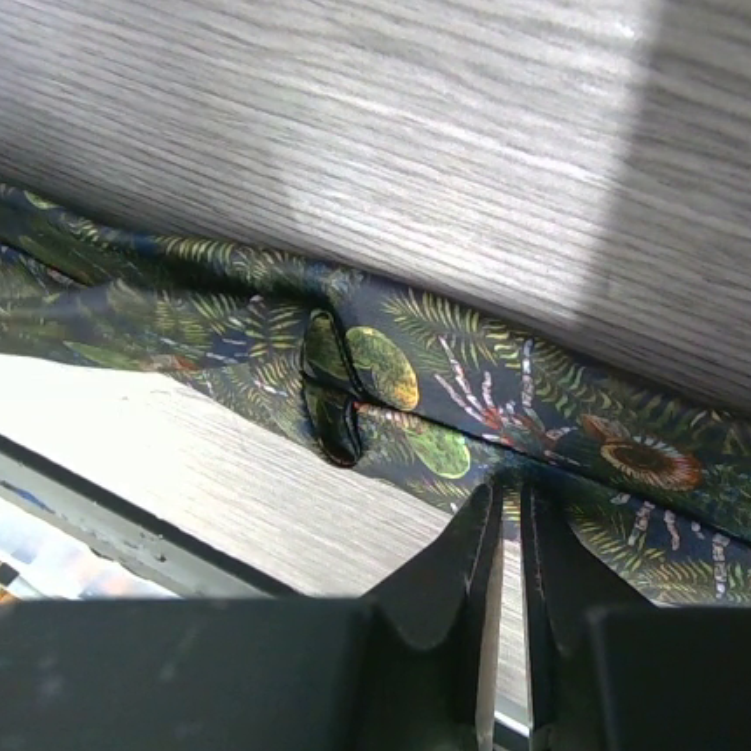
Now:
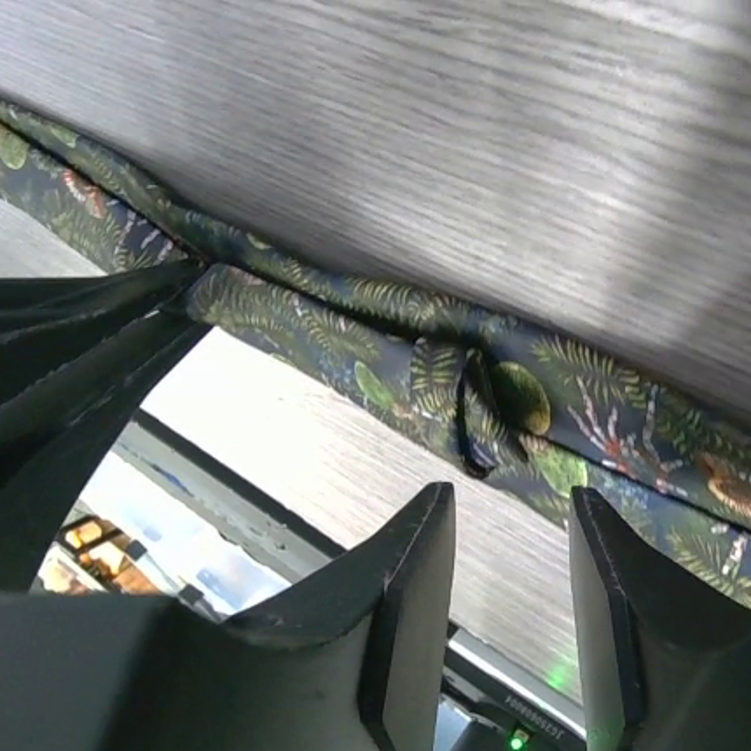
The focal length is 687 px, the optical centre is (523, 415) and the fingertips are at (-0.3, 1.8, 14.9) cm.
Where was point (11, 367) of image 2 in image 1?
out of view
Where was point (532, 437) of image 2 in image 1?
[401, 414]
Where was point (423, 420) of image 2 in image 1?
[267, 396]
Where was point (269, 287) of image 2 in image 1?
[62, 252]
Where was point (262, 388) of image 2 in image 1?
[101, 388]
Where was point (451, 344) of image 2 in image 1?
[291, 303]
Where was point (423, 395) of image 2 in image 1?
[263, 365]
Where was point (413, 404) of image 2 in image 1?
[253, 377]
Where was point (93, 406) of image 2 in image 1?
out of view
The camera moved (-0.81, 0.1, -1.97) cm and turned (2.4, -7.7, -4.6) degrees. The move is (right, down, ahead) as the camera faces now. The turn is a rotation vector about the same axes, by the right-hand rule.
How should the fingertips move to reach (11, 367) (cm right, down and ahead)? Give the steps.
Same point in image 1: out of view, so can't triangulate
Depth ≈ 15.3 cm
Right of the camera ≈ -11.6 cm
Down from the camera ≈ -1.1 cm
From the fingertips = (right, down, depth) − fingertips = (-11.6, -1.1, 15.3) − (-0.3, 1.8, 14.9) = (-11.3, -2.9, 0.4) cm
Between the fingers? no
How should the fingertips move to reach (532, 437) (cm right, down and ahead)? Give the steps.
Same point in image 1: (401, 414)
Lens distortion: small
Without the rotation = (401, 414) rotated by (-2.4, 7.7, 4.6) degrees = (494, 437)
Disparity in x = 494 − 532 = -38 px
Pixels from centre = 494 − 523 = -29 px
Depth = (focal length × move right − pixels from centre × move ahead) / disparity = (687 × (-0.81) − (-29) × (-1.97)) / (-38) = (-556.47 − 57.13) / (-38) = -613.6 / (-38) = 16.1 cm
Right of the camera = (x − centre x) × depth / focal length = (532 − 523) × 16.1 / 687 = 0.2 cm
Down from the camera = (y − centre y) × depth / focal length = (437 − 415) × 16.1 / 687 = 0.5 cm
From the fingertips = (right, down, depth) − fingertips = (0.2, 0.5, 16.1) − (-0.3, 1.8, 14.9) = (0.5, -1.3, 1.2) cm
Between the fingers? no
